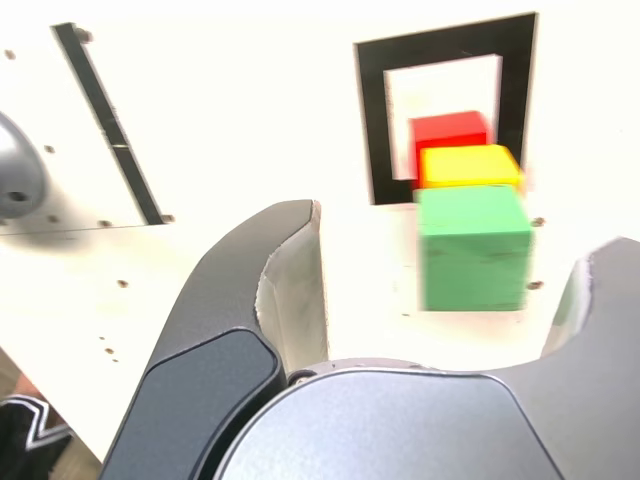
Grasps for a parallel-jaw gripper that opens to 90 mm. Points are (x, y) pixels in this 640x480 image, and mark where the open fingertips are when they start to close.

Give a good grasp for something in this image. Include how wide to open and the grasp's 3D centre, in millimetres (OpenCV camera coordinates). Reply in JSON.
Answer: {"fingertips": [[393, 227], [542, 220]], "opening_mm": 65, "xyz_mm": [68, -7, 178]}

